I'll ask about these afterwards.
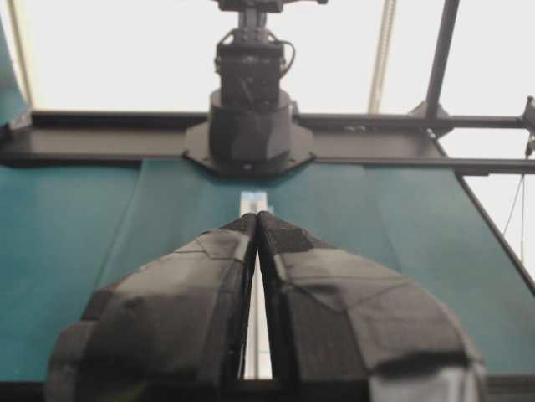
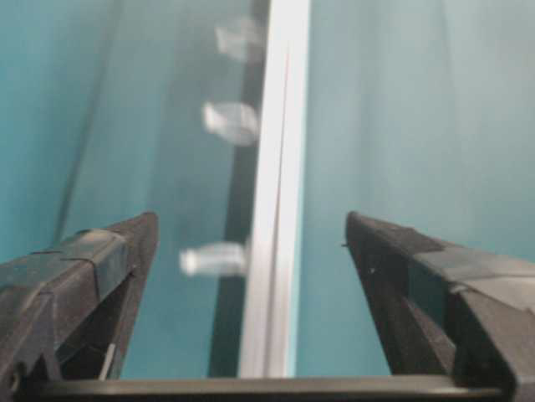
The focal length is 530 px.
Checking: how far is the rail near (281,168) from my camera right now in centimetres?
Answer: 42.1
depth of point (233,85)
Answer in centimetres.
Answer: 50.7
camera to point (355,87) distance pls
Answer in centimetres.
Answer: 51.6
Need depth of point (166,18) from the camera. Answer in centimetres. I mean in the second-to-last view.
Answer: 113.7
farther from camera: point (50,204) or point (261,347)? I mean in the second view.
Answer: point (50,204)
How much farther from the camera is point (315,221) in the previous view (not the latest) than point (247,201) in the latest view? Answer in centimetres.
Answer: 22.0
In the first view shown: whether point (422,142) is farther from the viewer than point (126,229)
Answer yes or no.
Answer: Yes
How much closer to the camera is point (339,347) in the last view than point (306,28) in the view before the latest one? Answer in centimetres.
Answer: 78.4
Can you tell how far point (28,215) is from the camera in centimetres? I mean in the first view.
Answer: 67.8
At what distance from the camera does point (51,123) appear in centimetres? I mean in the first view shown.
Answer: 94.3
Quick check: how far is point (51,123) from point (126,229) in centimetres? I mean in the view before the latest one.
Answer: 39.9
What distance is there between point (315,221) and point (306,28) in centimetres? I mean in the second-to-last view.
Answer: 65.1
